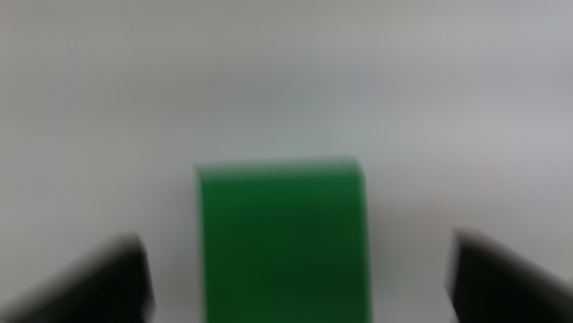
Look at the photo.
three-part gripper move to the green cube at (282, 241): left: 7 millimetres; up: 10 millimetres; forward: 0 millimetres
